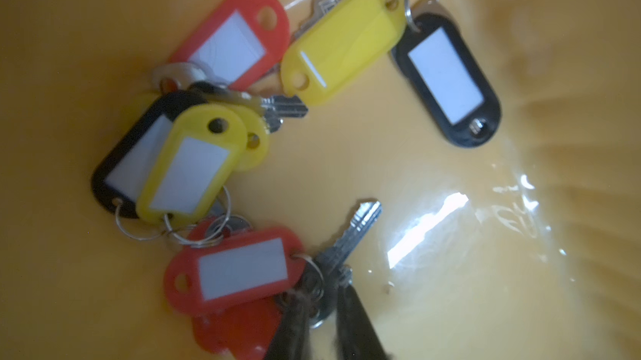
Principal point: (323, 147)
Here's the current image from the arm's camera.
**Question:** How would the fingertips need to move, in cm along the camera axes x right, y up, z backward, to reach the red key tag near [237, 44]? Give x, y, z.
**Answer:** [-2.7, 8.2, 1.5]

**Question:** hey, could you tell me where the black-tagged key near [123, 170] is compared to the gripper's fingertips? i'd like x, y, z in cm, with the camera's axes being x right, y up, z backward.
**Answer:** [-6.5, 4.5, 1.2]

